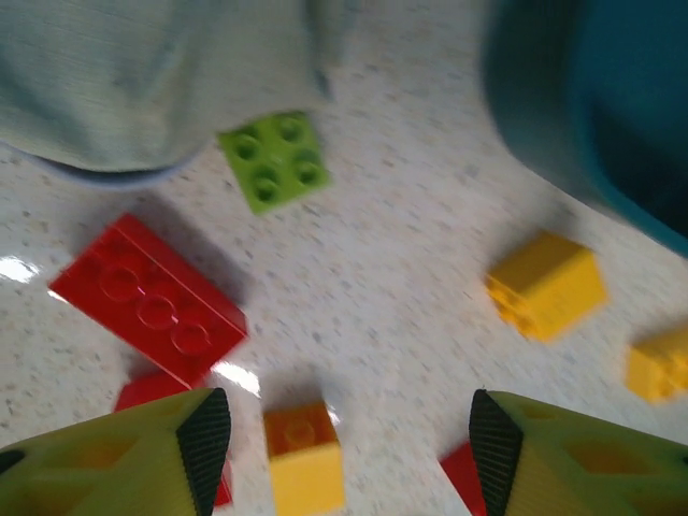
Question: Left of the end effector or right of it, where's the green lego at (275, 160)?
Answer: left

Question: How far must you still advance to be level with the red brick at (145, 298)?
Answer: 5.7 cm in the pointing direction.

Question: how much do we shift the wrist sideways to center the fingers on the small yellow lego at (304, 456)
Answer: It's 1.9 cm to the left.

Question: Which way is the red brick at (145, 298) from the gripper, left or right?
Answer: Left, judging by the image.

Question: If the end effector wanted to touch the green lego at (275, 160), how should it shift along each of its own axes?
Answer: Shift 2.7 cm to the left, 3.6 cm up and 8.0 cm forward.

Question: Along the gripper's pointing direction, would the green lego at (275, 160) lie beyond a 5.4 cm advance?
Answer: Yes.

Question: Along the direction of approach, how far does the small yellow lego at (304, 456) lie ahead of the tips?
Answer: Roughly 5.2 cm.

